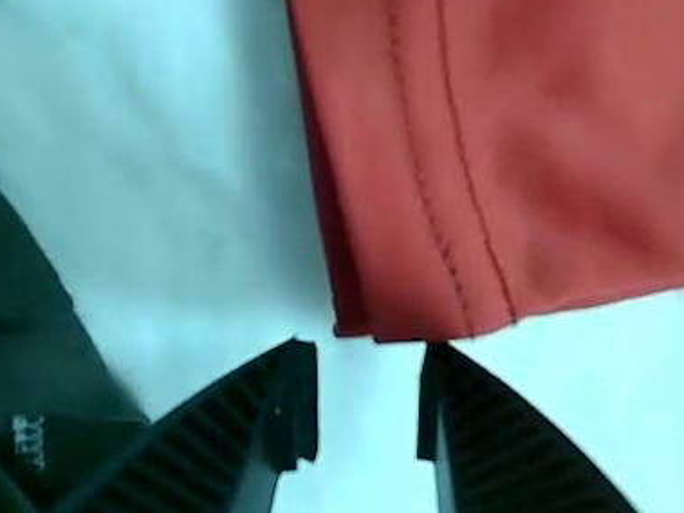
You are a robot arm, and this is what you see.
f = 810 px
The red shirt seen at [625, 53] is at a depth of 12.0 centimetres.
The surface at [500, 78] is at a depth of 12.0 centimetres.
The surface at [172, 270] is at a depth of 13.4 centimetres.
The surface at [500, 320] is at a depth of 12.7 centimetres.
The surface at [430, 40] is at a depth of 11.6 centimetres.
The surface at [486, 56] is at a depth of 11.9 centimetres.
